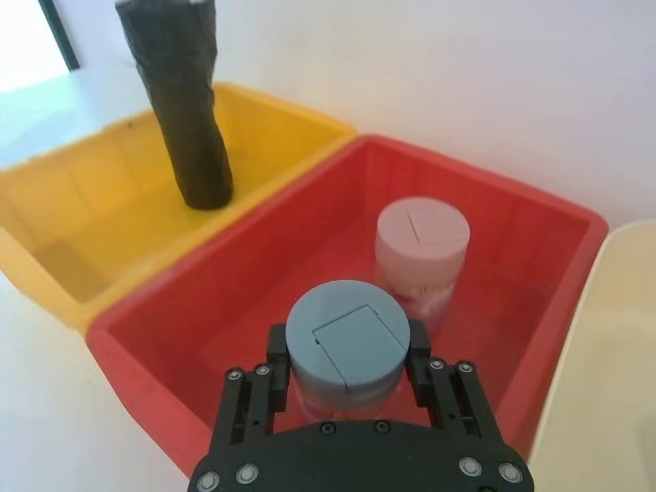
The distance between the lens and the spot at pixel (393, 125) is thirty-eight centimetres.
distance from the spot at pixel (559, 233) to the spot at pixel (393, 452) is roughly twenty centimetres
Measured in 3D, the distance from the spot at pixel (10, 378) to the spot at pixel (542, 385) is thirty centimetres.
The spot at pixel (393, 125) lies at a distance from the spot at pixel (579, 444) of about twenty-nine centimetres.
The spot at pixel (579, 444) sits twenty-one centimetres from the camera.
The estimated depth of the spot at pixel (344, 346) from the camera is fifteen centimetres.
